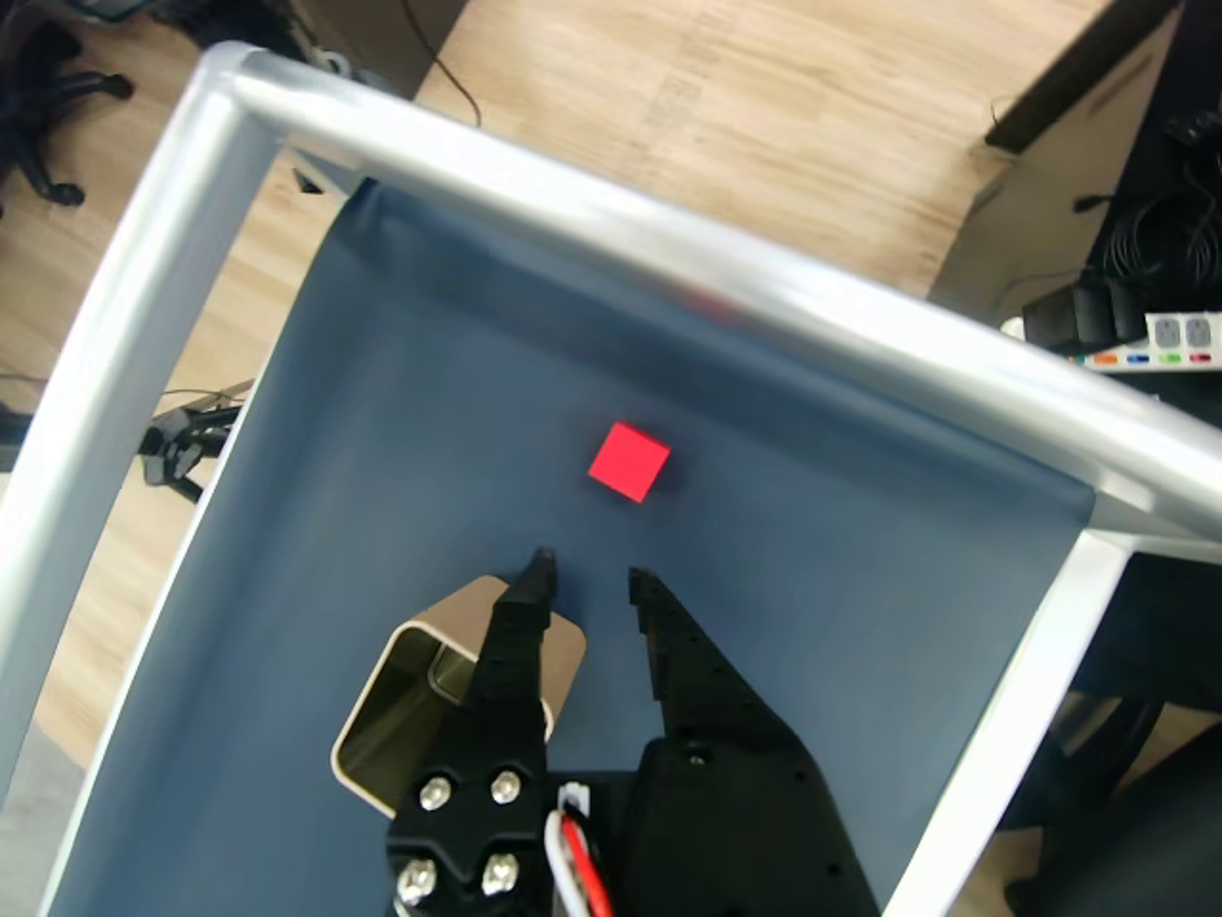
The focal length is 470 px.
**Question:** Teleop here, how wide is the red cube so I can set the jaws (millimetres)? Roughly is fine. Return JSON.
**Answer:** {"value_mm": 29}

**Question:** how far away is the red cube from the camera in this shot
Measure in millimetres. Roughly is fine. Return JSON.
**Answer:** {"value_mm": 218}

